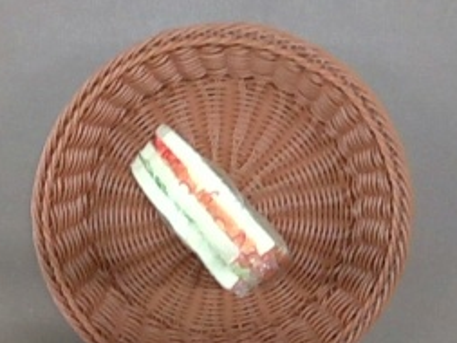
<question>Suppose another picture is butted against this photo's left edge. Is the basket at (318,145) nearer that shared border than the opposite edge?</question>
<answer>no</answer>
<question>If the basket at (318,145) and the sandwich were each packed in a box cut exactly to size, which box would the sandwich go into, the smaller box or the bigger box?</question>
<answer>the smaller box</answer>
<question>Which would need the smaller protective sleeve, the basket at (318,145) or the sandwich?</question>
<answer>the sandwich</answer>
